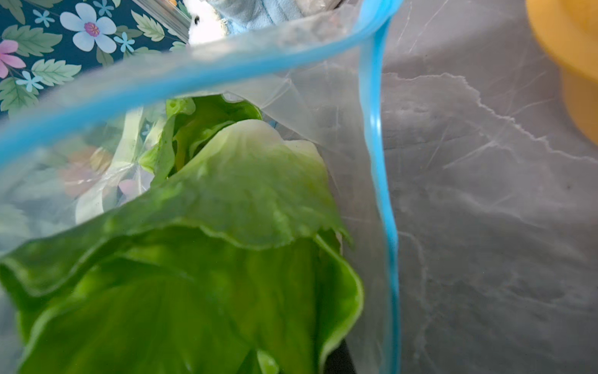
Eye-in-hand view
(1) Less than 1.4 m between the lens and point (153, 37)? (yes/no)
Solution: Yes
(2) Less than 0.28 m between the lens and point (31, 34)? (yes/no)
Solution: No
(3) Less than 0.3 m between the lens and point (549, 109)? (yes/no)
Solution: Yes
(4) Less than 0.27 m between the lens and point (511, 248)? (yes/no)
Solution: Yes
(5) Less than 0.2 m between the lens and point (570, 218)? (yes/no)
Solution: Yes
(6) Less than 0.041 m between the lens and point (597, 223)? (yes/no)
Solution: No
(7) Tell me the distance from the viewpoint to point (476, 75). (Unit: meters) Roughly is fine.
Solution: 0.15 m
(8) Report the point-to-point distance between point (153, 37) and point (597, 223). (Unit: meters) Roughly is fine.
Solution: 0.78 m
